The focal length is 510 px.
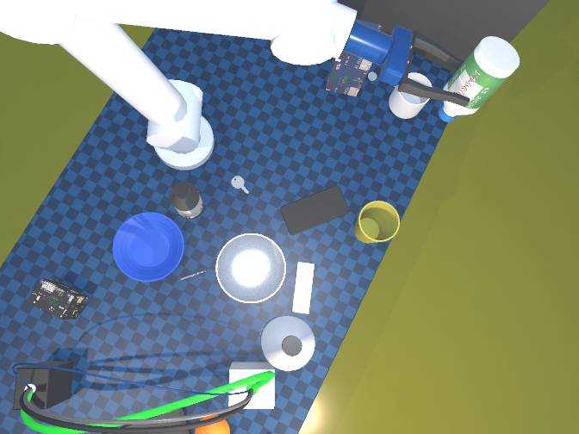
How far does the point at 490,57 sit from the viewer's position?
0.738 metres

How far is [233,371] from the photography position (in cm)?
91.3

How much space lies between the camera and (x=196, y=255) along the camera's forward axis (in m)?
1.095

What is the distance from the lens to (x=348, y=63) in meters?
1.051

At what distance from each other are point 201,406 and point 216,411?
0.307m

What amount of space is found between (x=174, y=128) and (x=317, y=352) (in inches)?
21.22

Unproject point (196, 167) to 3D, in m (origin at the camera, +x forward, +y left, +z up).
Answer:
(1.124, 0.205, 0.109)

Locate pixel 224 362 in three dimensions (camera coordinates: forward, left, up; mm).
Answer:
(1059, 134, -300)

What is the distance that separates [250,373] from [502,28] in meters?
0.824

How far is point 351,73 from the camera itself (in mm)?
1090

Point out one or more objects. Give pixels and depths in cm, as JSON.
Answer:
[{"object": "bowl", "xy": [251, 268], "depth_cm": 109.5}, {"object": "plate", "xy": [148, 246], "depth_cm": 108.7}, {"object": "block", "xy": [302, 288], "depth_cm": 107.7}, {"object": "bottle", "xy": [287, 342], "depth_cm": 77.2}]

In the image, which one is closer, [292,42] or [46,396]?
[292,42]

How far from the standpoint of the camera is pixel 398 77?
0.769m

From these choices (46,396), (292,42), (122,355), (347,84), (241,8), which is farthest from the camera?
(347,84)

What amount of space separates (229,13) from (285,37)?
0.094 m

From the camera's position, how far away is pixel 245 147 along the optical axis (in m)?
1.148

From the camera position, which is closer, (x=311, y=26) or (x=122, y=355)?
(x=311, y=26)

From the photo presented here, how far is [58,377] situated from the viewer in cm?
95.3
